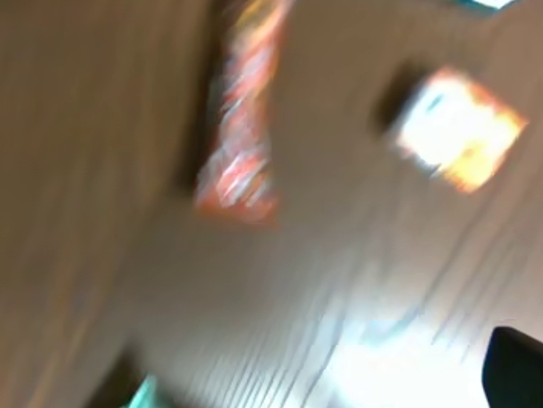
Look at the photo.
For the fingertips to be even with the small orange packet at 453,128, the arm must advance 260 millimeters.
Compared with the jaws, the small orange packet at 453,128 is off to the right.
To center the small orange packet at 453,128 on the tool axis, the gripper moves 160 millimeters right and 24 millimeters down.
